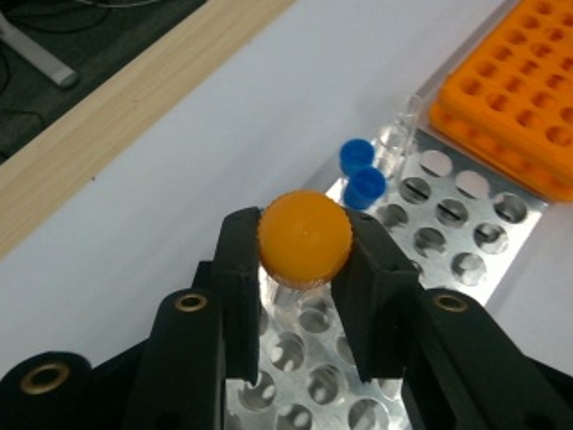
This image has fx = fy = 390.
Prompt: How far away from the viewer does the orange-capped tube at <307, 242> sit? Give it in inches. Just the number.
Response: 3.4

Prompt: what depth is point <68, 27> at
Give it in inches. Just the number.
Response: 53.3

Prompt: Depth reading at point <156, 249>? Give it in inches. Just the number.
Response: 11.4

